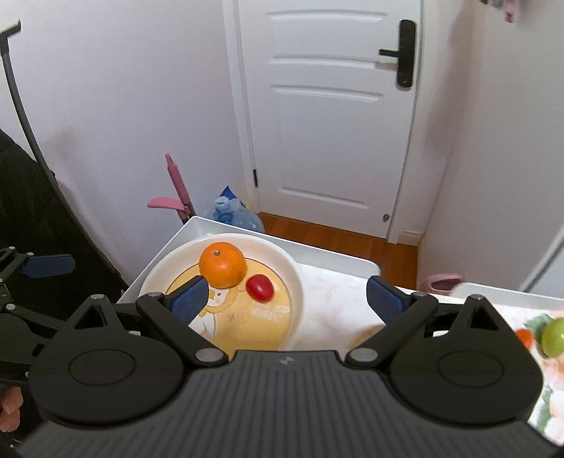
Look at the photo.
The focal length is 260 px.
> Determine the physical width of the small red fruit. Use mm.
30 mm
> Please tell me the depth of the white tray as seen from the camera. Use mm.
339 mm
